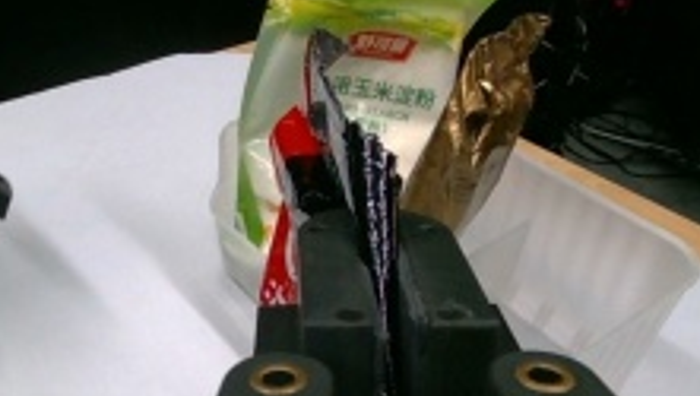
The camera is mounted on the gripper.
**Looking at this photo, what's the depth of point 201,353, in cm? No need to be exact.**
approx. 37 centimetres

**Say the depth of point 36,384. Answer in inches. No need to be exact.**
approx. 13 inches

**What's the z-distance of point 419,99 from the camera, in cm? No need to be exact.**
approx. 40 centimetres

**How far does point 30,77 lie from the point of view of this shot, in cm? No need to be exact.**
approx. 132 centimetres

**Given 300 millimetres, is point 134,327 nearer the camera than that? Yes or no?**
no

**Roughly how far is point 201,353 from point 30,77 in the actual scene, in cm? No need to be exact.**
approx. 114 centimetres

